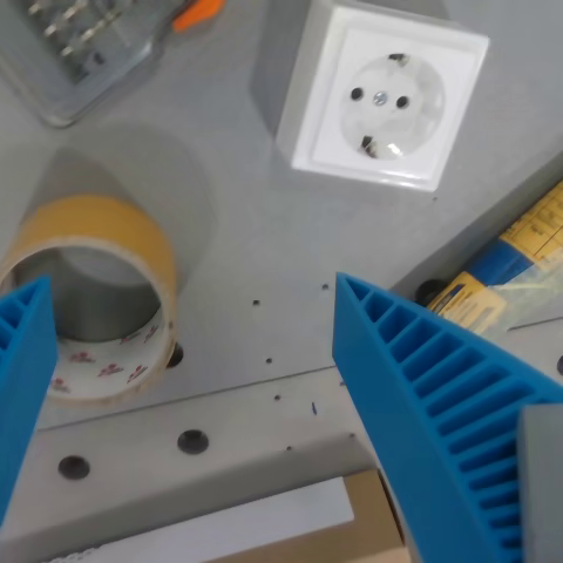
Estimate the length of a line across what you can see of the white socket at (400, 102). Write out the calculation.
Real span ≈ 7.1 cm
Opposite edges: (292, 76), (462, 117)
Apparent span = √((462 − 292)² + (117 − 76)²) = 175 px
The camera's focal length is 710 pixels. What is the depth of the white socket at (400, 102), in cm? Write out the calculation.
Distance from the camera = focal length × real span ÷ apparent span = 710 × 7.1 ÷ 175 = 28.8 cm
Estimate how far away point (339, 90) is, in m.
0.269
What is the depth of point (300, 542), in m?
0.386
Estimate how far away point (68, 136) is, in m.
0.325
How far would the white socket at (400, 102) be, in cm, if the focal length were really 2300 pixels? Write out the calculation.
Distance from the camera = focal length × real span ÷ apparent span = 2300 × 7.1 ÷ 175 = 93.3 cm
